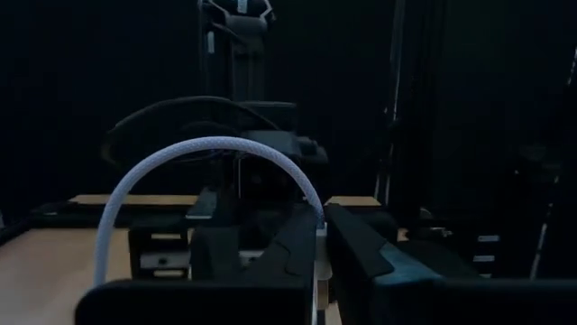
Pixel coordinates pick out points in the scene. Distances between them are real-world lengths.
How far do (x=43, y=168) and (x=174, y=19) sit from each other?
2.449 ft

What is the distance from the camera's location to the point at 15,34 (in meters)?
1.00

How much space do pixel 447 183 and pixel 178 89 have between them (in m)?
0.93

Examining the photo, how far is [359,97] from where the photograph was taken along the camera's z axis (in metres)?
1.11

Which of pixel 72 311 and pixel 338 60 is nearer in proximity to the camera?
pixel 72 311

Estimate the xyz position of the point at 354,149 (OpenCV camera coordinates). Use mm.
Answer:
(247, -59, 1129)

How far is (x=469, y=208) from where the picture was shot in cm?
63.3

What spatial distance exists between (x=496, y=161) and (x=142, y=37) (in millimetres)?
1154

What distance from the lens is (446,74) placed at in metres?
0.56

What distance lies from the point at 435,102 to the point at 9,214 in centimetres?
153.6

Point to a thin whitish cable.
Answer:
[199,143]

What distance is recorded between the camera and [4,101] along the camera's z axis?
1037mm

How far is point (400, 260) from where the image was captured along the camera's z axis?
0.209 ft

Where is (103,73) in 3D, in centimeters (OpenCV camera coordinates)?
(-68.1, -33.0, 104.9)

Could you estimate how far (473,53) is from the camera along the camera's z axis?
565mm

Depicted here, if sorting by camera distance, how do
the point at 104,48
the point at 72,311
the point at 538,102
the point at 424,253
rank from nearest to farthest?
1. the point at 72,311
2. the point at 424,253
3. the point at 538,102
4. the point at 104,48

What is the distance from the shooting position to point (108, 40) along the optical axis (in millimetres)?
1036

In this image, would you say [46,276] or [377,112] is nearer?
[46,276]
